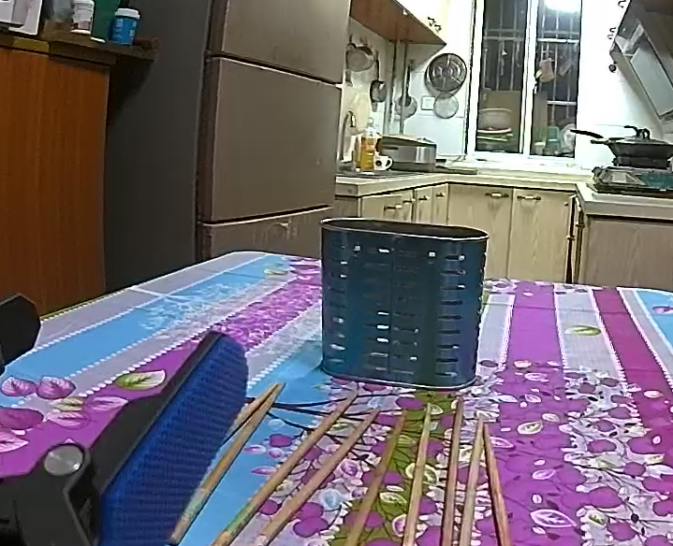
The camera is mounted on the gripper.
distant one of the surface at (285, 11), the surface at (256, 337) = the surface at (285, 11)
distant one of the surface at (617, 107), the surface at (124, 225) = the surface at (617, 107)
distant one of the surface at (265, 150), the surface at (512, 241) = the surface at (512, 241)
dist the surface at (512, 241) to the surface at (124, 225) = 2.51 metres
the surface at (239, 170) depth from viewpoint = 1.25 metres
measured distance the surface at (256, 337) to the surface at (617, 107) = 3.41 metres
